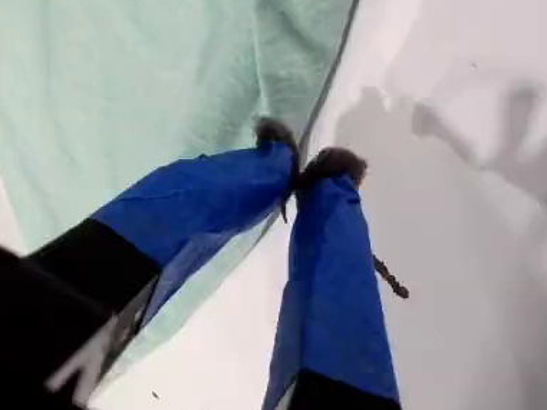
- From the camera's point of view, is the spot at (508, 257) or the spot at (361, 105) farther away? Answer in a sentence.
- That would be the spot at (361, 105).
- Distance, the spot at (6, 22) to the spot at (461, 218)? Tell me briefly.
- 32.4 cm or so.
- Camera-to-spot at (461, 218) range? Tell me briefly.
- 18.8 cm.
- The spot at (434, 296) is how far from the camera? Answer in a sentence.
- The depth is 19.6 cm.
